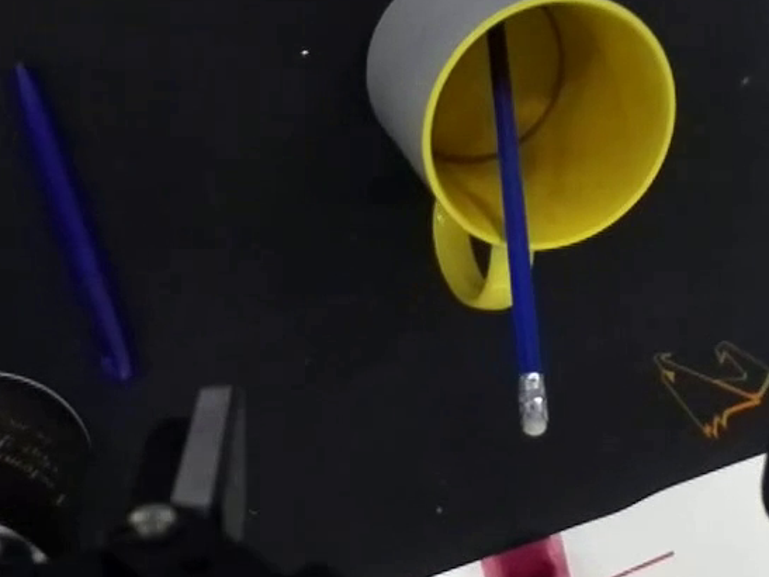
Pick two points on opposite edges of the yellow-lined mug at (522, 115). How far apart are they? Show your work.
Real size ≈ 8.3 cm
Edge pixels: (411, 162), (666, 56)
Apparent size = √((666 - 411)² + (162 - 56)²) = 276 px
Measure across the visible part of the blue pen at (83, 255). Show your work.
Real size ≈ 13.8 cm
Edge pixels: (17, 64), (126, 380)
Apparent size = √((126 - 17)² + (380 - 64)²) = 334 px
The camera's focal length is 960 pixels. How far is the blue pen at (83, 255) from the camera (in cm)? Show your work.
Depth = focal length · real size / apparent size = 960 · 13.8 / 334 = 39.7 cm
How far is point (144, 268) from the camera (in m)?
0.403
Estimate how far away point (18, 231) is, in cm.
38.9
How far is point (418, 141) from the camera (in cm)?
30.3
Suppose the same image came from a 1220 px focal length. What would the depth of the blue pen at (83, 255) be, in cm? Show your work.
Depth = focal length · real size / apparent size = 1220 · 13.8 / 334 = 50.4 cm
